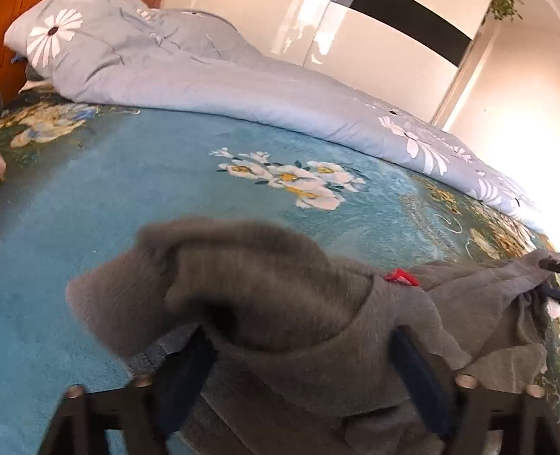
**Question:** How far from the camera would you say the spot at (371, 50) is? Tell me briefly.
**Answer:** Approximately 137.2 centimetres.

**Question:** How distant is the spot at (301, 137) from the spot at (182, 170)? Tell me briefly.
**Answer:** It comes to 26.3 centimetres.

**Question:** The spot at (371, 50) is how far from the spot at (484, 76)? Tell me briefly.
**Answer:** It's about 211.2 centimetres.

